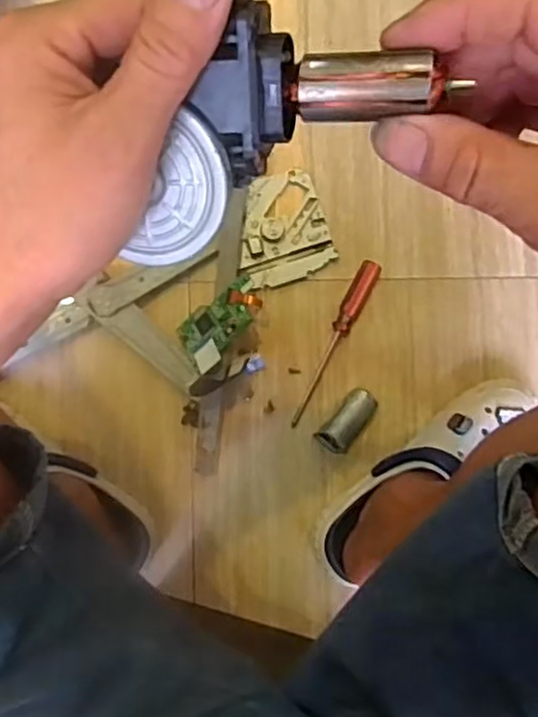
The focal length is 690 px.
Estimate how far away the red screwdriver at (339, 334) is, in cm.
75.4
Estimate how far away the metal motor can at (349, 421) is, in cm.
74.2
